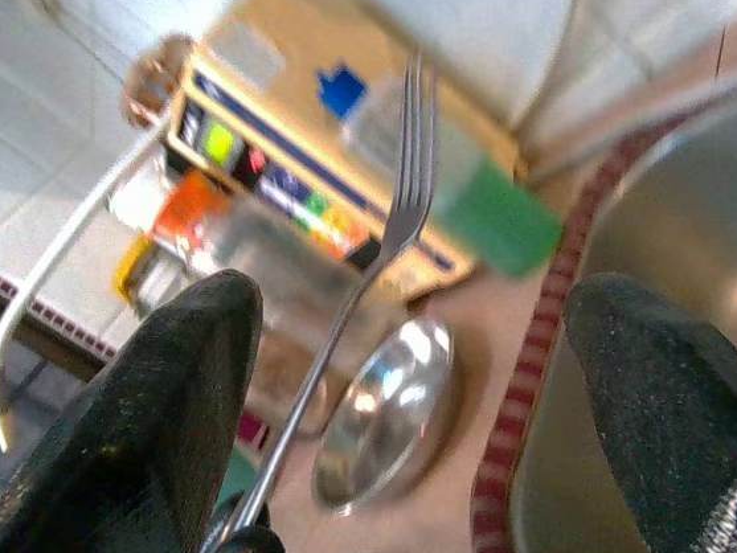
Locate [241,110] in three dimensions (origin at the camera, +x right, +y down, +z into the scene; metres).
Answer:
(-0.094, -0.123, 0.388)

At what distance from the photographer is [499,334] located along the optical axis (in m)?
0.373

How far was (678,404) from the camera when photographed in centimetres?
6.8

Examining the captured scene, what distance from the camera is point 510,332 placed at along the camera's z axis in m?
0.363

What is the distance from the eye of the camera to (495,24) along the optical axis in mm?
437

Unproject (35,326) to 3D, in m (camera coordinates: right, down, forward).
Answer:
(-0.546, 0.081, 0.871)

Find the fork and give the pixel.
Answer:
(389, 236)

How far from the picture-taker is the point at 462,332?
419mm

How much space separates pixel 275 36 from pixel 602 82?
0.268 meters

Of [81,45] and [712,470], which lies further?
[81,45]

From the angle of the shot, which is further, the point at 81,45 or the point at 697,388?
the point at 81,45

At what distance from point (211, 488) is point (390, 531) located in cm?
28.9

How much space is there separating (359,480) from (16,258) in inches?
30.40

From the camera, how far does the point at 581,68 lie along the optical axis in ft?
1.418

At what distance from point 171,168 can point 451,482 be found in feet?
1.372

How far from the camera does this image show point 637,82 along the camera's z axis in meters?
0.419

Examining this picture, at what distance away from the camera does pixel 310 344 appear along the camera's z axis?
19.96 inches
